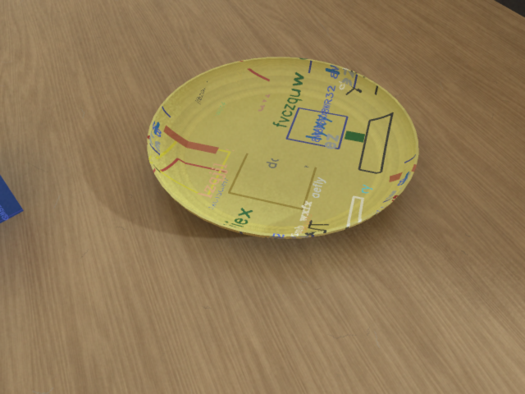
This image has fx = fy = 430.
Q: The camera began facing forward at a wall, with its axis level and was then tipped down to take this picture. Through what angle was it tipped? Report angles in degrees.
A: Roughly 49 degrees.
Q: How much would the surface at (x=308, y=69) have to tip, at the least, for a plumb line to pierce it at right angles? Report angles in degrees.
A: Roughly 52 degrees.
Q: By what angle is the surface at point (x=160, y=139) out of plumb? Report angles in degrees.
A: Roughly 43 degrees.
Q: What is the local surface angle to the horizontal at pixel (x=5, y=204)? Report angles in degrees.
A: Roughly 90 degrees.
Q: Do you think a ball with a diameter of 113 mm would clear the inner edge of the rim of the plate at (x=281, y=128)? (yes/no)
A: Yes.
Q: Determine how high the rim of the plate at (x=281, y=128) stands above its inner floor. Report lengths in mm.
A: Roughly 21 mm.
